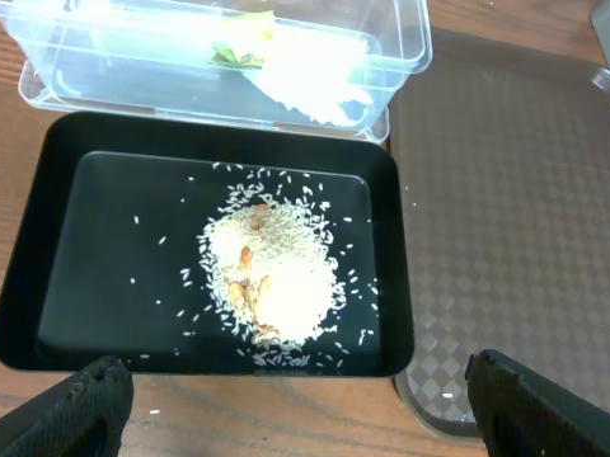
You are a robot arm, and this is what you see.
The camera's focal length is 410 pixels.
> What's farther from the viewpoint: the spot at pixel (85, 283) or the spot at pixel (538, 420)?
The spot at pixel (85, 283) lies farther out.
> Distance of the spot at pixel (84, 31) relative to the spot at pixel (80, 257)? (in millimetres)
It's about 158 mm.
> Need depth of the spot at pixel (473, 74) from the camera. (in millimetres)
Roughly 457 mm.
> What's the distance to the spot at pixel (93, 432) from the camera position? (in millimetres)
84 mm, roughly.
> I want to know how far the spot at pixel (289, 292) is from the camera. (in millimetres)
Maybe 318 mm.
> From this vantage point, how far off is the spot at pixel (84, 31)? (in millimetres)
Roughly 271 mm.
